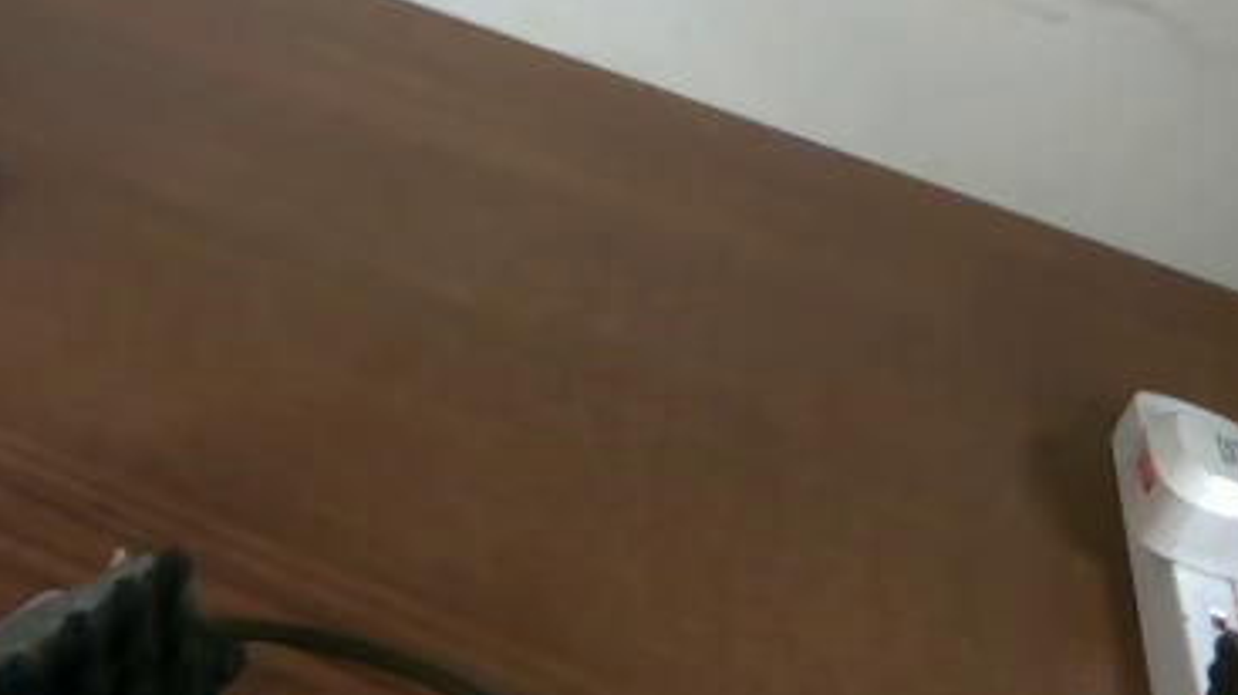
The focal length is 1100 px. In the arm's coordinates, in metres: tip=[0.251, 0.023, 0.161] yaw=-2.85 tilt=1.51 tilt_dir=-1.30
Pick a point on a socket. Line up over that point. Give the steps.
Socket: pixel (1202, 592)
Spot straight below the gripper: below the picture
Gap right in the picture ≈ 0.195 m
Gap up in the picture ≈ 0.185 m
Picture right, in the arm's axes = (cos(yaw), sin(yaw)) = (cos(-2.85), sin(-2.85)) = (-0.958, -0.287)
Picture up, in the arm's axes = (-sin(yaw), cos(yaw)) = (0.287, -0.958)
Move = gap right · picture right + gap up · picture up = 0.195 · (-0.958, -0.287) + 0.185 · (0.287, -0.958) = (-0.134, -0.233) m
New position = tip + move = (0.251, 0.023) + (-0.134, -0.233) = (0.117, -0.210) m
Distance to move = √((-0.134)² + (-0.233)²) = 0.269 m
Lined up to begin with (within 0.02 m)? 0.269 ≥ 0.02, so no
